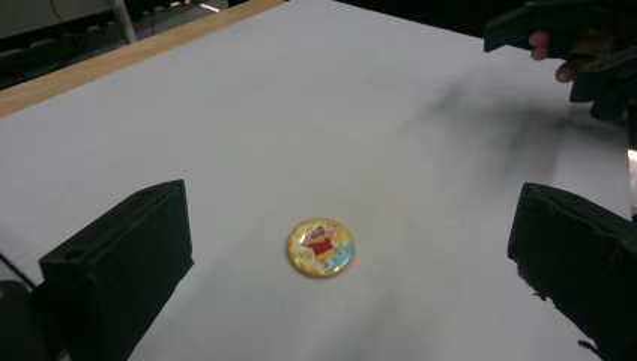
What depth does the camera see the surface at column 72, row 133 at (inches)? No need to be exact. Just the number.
12
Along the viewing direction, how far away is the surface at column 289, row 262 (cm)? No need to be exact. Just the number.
21
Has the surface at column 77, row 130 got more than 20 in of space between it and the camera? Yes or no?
no
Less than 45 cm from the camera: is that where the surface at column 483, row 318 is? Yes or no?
yes
